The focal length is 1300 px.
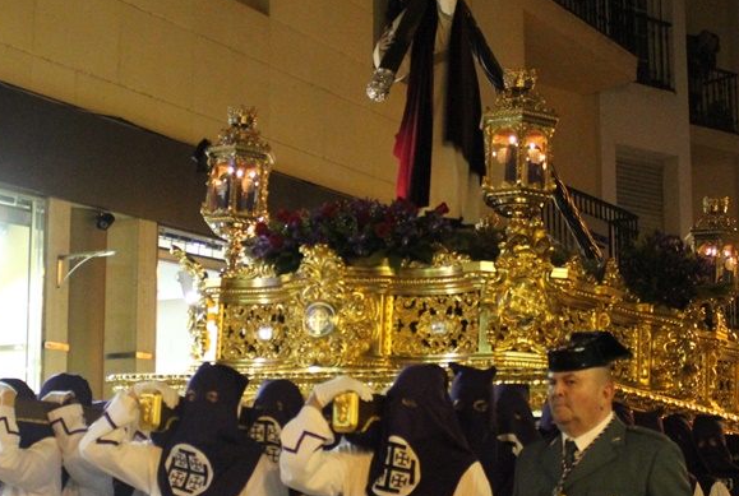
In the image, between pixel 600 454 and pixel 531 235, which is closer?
pixel 600 454

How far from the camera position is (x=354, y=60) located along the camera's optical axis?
609 inches

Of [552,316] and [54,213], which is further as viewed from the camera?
[54,213]

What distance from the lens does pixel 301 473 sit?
5.82 metres

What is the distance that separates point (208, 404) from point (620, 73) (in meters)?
15.8

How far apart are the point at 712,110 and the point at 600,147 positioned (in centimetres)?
386

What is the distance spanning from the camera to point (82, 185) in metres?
11.8

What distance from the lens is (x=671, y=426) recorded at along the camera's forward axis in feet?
25.4

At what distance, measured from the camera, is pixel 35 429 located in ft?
23.0

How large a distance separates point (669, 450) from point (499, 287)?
9.50ft

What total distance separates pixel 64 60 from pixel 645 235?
5448mm

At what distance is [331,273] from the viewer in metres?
8.15

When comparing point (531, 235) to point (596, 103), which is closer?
point (531, 235)

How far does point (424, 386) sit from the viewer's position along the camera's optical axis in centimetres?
586

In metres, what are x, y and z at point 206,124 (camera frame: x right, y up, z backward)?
(-1.66, 1.26, -13.35)

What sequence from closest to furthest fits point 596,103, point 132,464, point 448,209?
point 132,464 < point 448,209 < point 596,103

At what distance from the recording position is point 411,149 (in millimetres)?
9513

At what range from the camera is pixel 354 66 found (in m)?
15.5

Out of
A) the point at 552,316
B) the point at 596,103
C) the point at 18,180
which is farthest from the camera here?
the point at 596,103

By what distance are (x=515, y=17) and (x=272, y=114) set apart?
199 inches

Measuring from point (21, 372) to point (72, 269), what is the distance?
1.05 m

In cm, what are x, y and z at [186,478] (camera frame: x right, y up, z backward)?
(-88, -112, -628)

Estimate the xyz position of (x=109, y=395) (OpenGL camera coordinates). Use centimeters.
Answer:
(-243, -139, -1219)
